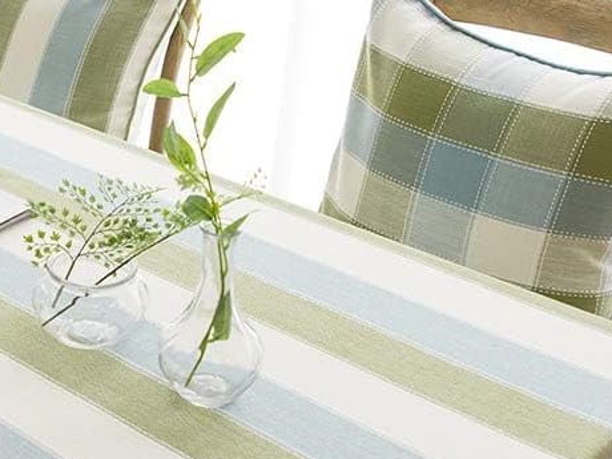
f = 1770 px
**Distance of the green leafy sprig near (x=198, y=144) from the lens, in cm? No need to be exact.**
162 cm

**Is the round glass vase near (x=212, y=334) less than 70 cm from the camera?**
no

**I'd like the distance from the camera to the checkered cushion near (x=514, y=152). Give it in cm. No need to be exact.**
209 cm

**Estimate depth: the point at (x=386, y=67). Give it in cm. No need to be exact.**
222 cm

**How far is the point at (x=290, y=254) from where the picture was taken, in cm? No need to be exact.**
197 cm

**Measure how far the green leafy sprig near (x=198, y=144) and the round glass vase near (x=212, y=334) are from each other. Give it in cm. No need to be exact.**
18 cm

**What's the z-distance of the point at (x=427, y=125) from the camera, in cm? No need to be exact.**
216 cm

**Find out if the point at (x=566, y=129) is farther than 500 cm from the camera**
no

